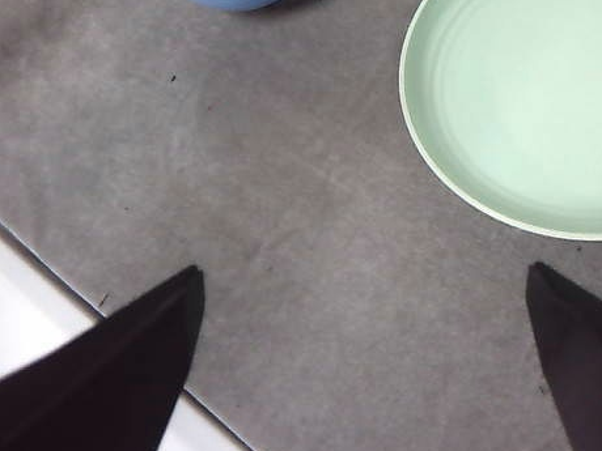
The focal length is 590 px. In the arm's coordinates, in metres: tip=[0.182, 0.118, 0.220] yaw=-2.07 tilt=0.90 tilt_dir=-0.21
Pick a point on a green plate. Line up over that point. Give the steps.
Green plate: at (590, 66)
Spot straight below the gripper: (499, 378)
Offset right in the image ≈ 0.069 m
Offset up in the image ≈ 0.162 m
Image right, in the arm's axes = (cos(yaw), sin(yaw)) = (cos(-2.07), sin(-2.07)) = (-0.479, -0.878)
Image up, in the arm's axes = (-sin(yaw), cos(yaw)) = (0.878, -0.479)
Move = offset right × image right + offset up × image up = 0.069 × (-0.479, -0.878) + 0.162 × (0.878, -0.479) = (0.109, -0.138) m
New position = tip + move = (0.182, 0.118) + (0.109, -0.138) = (0.291, -0.020) m
Length of the move = √(0.109² + (-0.138)²) = 0.176 m
Already lined up (within 0.02 m)? 0.176 ≥ 0.02, so no
